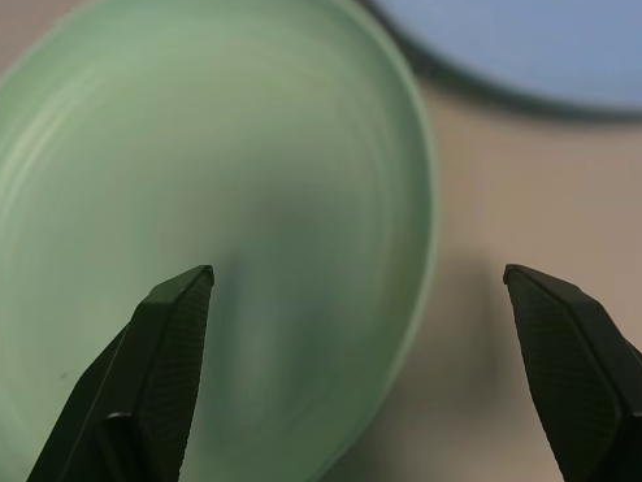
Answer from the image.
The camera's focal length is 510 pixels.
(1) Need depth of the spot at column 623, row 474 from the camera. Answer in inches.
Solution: Roughly 3.2 inches.
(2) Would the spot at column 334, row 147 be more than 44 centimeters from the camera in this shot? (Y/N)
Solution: N.
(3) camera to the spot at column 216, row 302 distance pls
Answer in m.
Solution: Roughly 0.190 meters.
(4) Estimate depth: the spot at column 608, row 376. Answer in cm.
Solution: Roughly 8.2 centimeters.
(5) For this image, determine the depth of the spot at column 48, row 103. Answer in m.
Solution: Roughly 0.233 meters.
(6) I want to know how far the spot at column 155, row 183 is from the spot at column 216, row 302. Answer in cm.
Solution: Roughly 6.0 centimeters.
